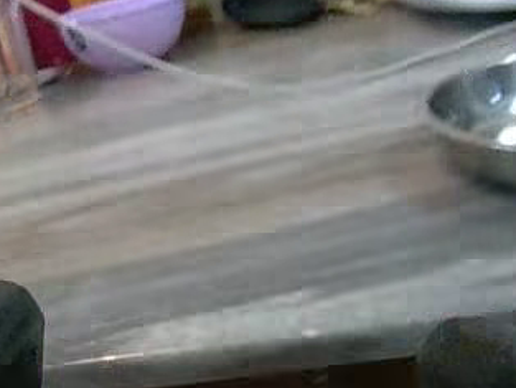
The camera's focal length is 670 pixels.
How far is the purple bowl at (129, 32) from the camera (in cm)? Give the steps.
Real size ≈ 12.4 cm
Opposite edges: (69, 47), (183, 19)
Apparent size = √((183 - 69)² + (47 - 19)²) = 117 px
Depth = focal length × real size / apparent size = 670 × 12.4 / 117 = 71.0 cm
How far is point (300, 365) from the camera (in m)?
0.255
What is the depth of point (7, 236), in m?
0.388
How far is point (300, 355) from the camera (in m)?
0.253
